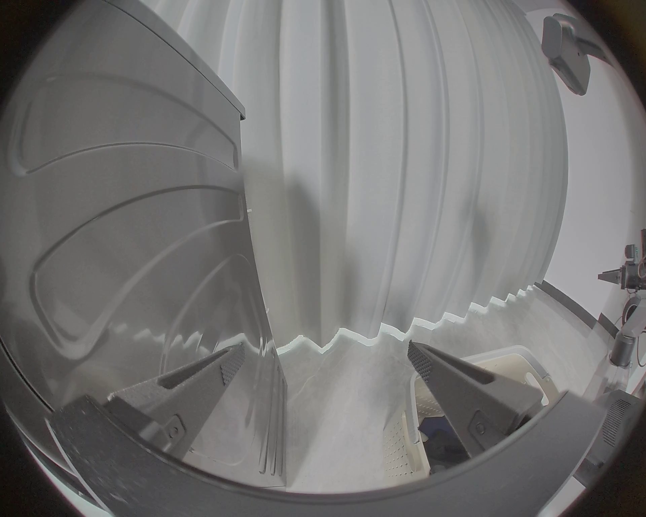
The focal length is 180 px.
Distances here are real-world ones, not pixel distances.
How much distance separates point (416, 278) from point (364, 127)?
0.57 metres

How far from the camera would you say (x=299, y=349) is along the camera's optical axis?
0.72m

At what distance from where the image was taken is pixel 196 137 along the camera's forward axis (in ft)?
0.43

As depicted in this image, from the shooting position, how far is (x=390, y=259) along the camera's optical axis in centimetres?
57.4

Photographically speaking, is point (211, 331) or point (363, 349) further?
point (363, 349)

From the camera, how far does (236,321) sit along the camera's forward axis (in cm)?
22.8

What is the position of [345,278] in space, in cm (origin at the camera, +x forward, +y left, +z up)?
(68.2, -9.2, -8.0)

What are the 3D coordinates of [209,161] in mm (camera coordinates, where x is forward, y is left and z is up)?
(166, 131, 112)

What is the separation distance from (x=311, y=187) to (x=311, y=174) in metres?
0.04

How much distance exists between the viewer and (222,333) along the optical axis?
0.18 meters

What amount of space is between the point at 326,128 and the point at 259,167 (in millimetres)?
208

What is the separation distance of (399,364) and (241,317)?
0.68 m

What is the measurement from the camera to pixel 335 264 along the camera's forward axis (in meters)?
0.59

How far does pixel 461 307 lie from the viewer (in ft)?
2.55

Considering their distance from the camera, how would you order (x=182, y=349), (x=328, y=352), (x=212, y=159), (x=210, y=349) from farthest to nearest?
(x=328, y=352) > (x=212, y=159) > (x=210, y=349) > (x=182, y=349)

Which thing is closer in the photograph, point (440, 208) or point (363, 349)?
point (440, 208)

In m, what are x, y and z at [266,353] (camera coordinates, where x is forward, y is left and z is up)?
(0.360, 0.125, -0.217)

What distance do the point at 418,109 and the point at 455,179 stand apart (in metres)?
0.29

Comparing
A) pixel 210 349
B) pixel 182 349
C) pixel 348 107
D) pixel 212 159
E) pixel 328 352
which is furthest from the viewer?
pixel 328 352

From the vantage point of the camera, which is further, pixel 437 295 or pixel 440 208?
pixel 437 295

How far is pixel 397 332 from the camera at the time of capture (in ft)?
2.55

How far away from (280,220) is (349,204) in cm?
23.4

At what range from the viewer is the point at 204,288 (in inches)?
6.19
